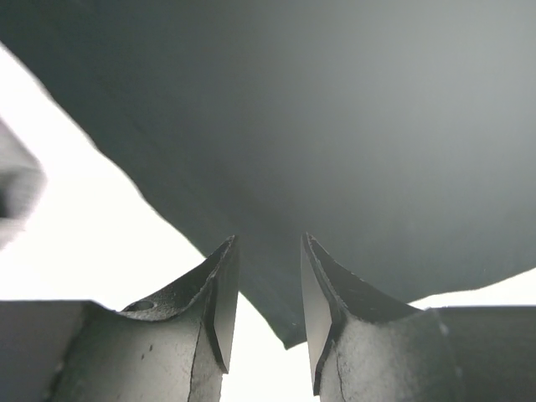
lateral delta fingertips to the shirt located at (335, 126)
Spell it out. Three centimetres right.
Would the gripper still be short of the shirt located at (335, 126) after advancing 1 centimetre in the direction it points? Yes.
